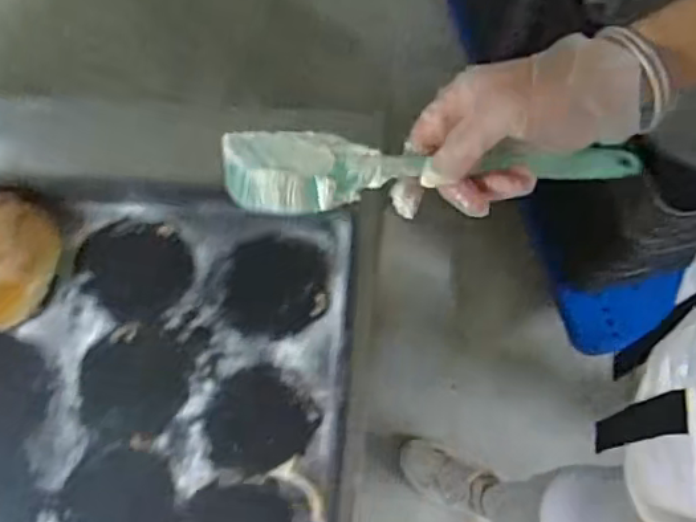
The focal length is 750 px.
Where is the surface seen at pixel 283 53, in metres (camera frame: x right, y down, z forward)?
(-0.136, -0.435, 1.614)

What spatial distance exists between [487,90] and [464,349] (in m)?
1.011

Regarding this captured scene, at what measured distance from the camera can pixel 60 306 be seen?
0.759 meters

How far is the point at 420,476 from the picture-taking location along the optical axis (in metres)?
1.346

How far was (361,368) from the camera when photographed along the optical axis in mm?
1396

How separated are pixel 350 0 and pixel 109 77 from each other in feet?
2.067

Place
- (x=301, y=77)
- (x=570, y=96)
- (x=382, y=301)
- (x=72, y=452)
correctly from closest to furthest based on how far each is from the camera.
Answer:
(x=570, y=96), (x=72, y=452), (x=382, y=301), (x=301, y=77)

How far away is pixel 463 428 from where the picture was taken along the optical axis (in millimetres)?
1389

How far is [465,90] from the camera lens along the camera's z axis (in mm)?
437

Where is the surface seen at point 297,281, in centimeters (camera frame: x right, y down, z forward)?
(-5.0, 2.1, 75.6)

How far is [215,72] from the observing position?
159.2cm

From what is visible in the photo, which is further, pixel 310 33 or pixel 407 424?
pixel 310 33

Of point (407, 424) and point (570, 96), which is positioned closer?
point (570, 96)

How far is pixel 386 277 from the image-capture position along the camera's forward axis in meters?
1.353

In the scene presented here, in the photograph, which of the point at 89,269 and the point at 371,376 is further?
the point at 371,376

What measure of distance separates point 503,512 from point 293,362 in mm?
587

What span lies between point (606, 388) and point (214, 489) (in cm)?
87.4

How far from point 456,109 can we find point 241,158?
0.127 meters

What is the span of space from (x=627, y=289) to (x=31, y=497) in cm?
97.6

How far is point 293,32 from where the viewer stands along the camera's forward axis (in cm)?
163.2

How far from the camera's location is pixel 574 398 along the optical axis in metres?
1.367

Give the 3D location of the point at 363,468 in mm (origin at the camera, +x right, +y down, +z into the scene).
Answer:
(30, 386, 1382)

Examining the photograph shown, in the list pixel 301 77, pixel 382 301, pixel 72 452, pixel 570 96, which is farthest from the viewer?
pixel 301 77
